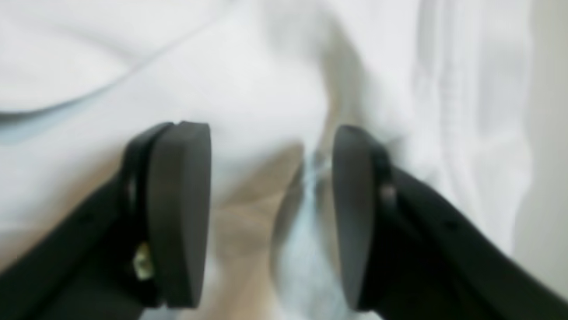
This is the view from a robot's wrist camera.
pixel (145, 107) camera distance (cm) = 11.2
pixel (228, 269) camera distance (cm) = 11.7
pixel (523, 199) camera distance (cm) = 16.9
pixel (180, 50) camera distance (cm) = 11.5
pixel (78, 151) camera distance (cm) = 10.7
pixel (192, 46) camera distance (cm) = 11.6
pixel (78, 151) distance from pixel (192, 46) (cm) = 4.1
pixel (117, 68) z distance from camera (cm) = 11.1
